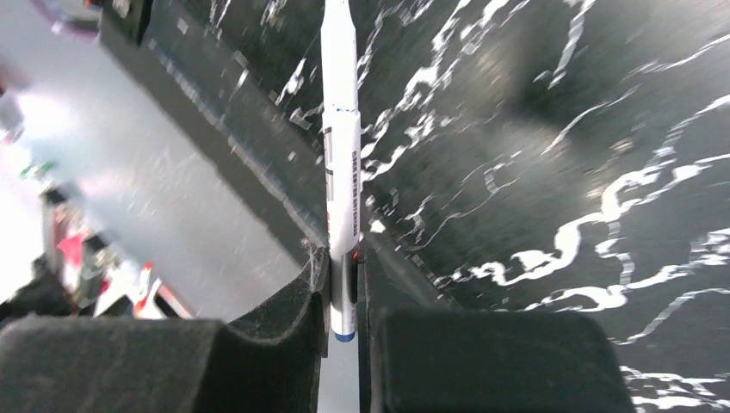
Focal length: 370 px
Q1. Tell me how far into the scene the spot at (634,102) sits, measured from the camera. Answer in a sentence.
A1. The range from the camera to the spot at (634,102) is 7.4 in.

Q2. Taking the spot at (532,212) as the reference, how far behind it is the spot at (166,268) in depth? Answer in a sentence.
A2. The camera's distance to the spot at (166,268) is greater than its distance to the spot at (532,212) by 12.7 in.

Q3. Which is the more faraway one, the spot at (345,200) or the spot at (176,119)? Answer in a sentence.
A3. Comparing the spot at (345,200) with the spot at (176,119), the object at greater depth is the spot at (176,119).

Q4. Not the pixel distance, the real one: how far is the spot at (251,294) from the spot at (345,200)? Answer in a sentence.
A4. Going straight from the spot at (251,294) to the spot at (345,200) covers 15.6 in.

